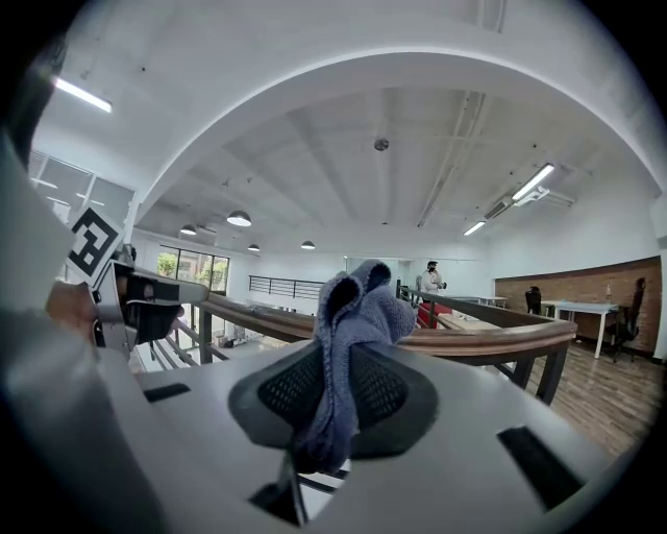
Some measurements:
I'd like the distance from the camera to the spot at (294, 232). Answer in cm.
744.6 centimetres
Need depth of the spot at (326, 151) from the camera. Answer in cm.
287.8 centimetres
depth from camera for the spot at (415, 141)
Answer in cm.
222.8 centimetres
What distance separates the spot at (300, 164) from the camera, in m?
3.262 metres
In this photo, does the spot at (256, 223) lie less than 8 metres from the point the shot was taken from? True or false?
true
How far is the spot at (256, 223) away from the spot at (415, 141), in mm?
6458 millimetres
